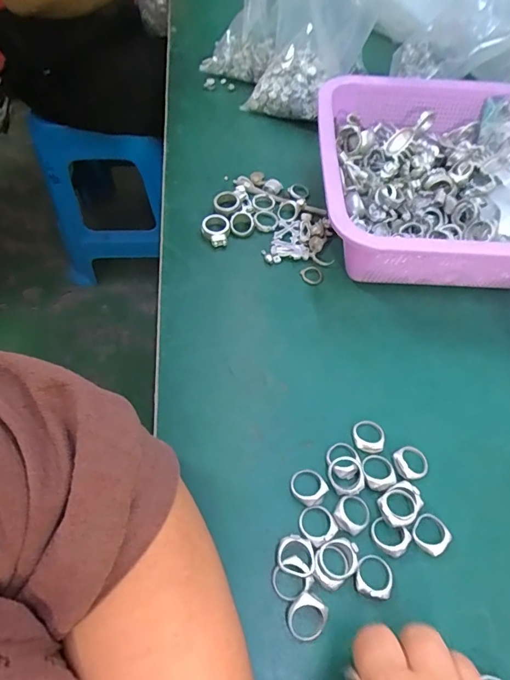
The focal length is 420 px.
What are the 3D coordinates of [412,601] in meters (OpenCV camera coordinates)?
(0.096, 0.159, 0.255)

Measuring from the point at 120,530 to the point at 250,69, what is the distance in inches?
21.30

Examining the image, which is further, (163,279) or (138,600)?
(163,279)

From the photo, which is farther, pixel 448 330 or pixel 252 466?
pixel 448 330

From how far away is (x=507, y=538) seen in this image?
274mm

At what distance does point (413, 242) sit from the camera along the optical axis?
11.71 inches

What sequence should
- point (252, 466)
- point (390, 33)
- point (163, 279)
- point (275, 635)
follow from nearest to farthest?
point (275, 635) → point (252, 466) → point (163, 279) → point (390, 33)

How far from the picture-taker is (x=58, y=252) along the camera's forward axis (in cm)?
118.1

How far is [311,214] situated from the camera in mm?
411

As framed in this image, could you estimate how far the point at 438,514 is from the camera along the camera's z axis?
280 mm

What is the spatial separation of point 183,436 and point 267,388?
0.07m

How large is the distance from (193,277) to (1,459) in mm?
230

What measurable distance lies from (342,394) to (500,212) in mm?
228

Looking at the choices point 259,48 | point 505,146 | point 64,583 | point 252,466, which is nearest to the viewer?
point 64,583

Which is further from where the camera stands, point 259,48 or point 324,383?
point 259,48

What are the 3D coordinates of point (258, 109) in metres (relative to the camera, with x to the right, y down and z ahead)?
(0.004, -0.271, 0.492)

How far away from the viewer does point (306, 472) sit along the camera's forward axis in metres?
0.29

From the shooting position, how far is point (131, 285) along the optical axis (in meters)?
1.22

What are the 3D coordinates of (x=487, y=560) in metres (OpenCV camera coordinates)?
(0.149, 0.141, 0.268)

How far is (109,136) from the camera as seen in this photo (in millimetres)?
847

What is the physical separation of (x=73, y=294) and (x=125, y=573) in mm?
1161

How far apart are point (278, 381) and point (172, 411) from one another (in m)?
0.09

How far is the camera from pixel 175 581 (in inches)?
7.79
